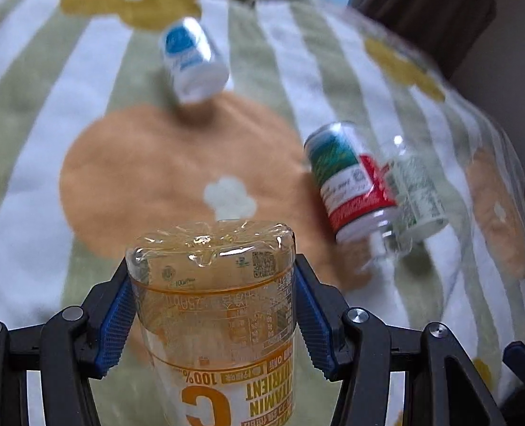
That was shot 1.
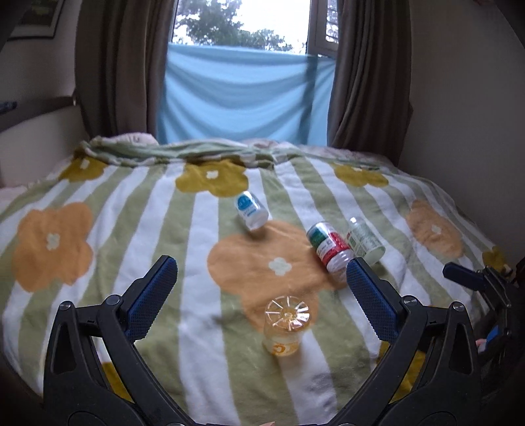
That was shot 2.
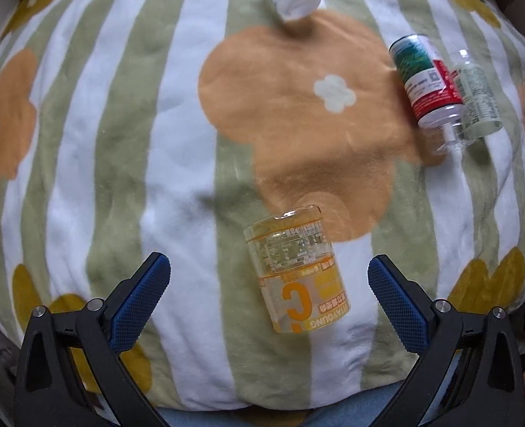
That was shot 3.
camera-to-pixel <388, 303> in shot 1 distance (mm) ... 237
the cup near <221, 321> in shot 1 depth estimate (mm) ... 79
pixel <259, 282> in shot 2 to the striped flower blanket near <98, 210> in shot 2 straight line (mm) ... 461
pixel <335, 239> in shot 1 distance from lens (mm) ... 251
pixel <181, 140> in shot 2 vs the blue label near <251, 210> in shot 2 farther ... pixel <181, 140> in shot 2
